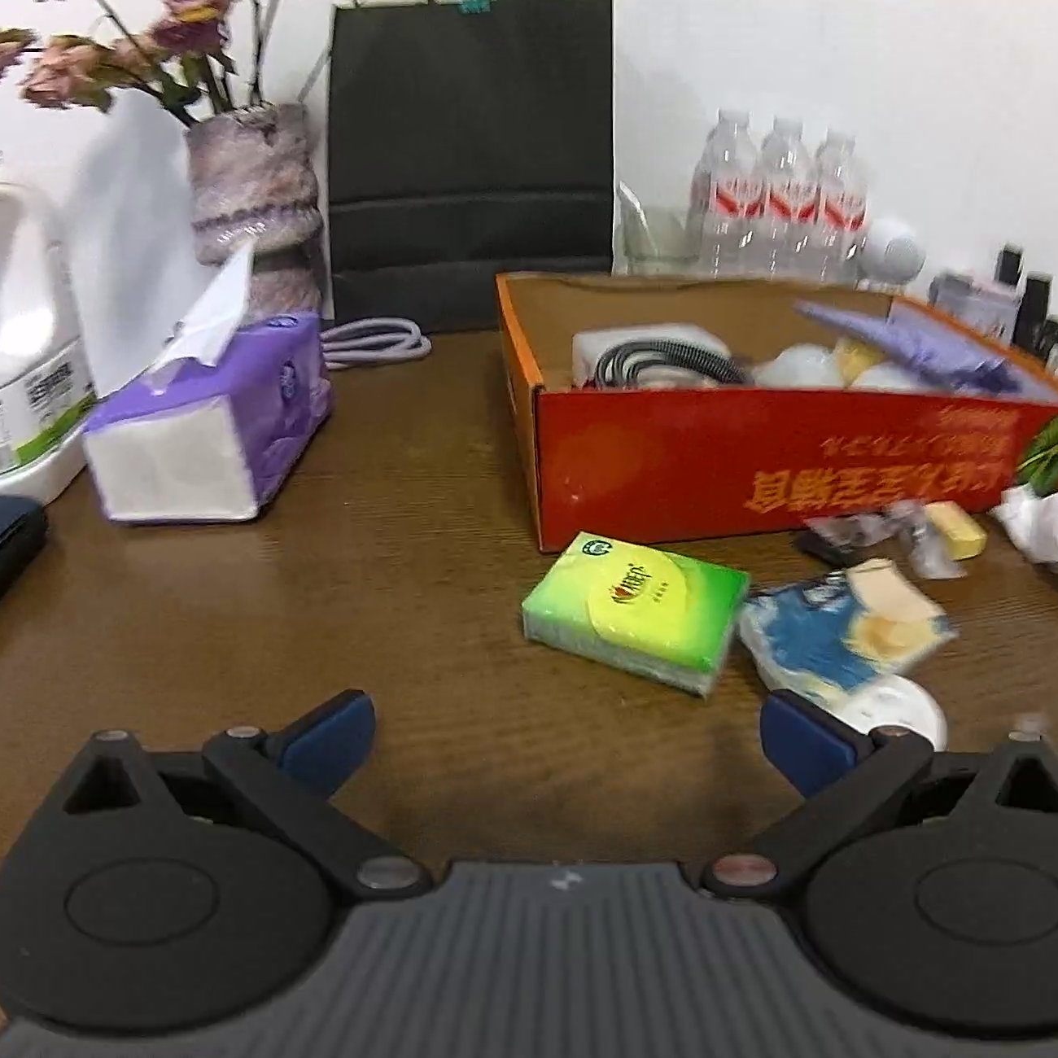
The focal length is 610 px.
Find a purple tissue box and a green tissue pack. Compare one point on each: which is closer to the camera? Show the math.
Purple tissue box: at (194, 442), depth ~ 24.0 cm
Green tissue pack: at (645, 611), depth ~ 19.2 cm
Comparison: 19.2 < 24.0
Closer: green tissue pack
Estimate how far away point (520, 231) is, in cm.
48.5
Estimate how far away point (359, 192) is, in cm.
44.3
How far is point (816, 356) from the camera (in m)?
0.307
